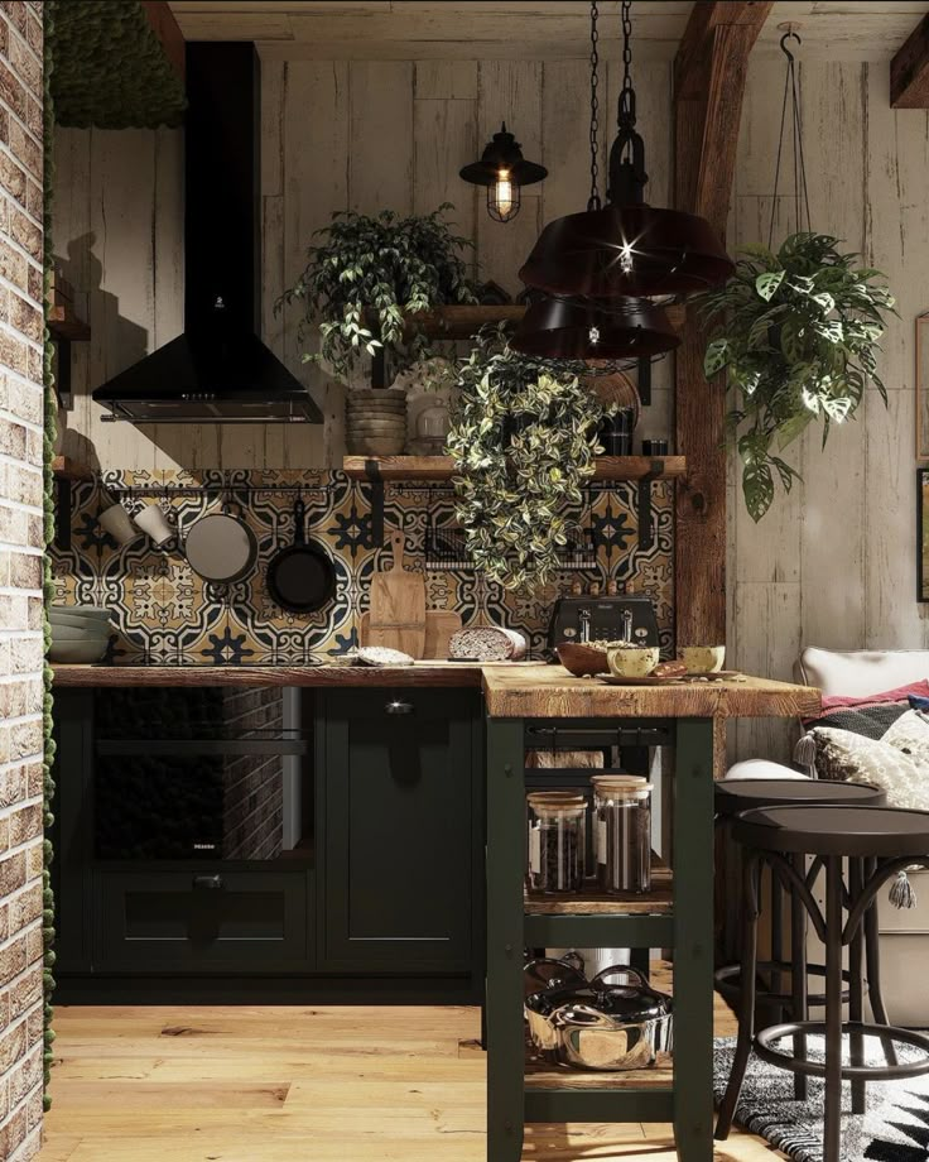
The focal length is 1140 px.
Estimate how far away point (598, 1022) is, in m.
2.350
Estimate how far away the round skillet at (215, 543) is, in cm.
419.5
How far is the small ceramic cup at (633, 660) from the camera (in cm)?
226.6
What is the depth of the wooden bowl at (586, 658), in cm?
249.2
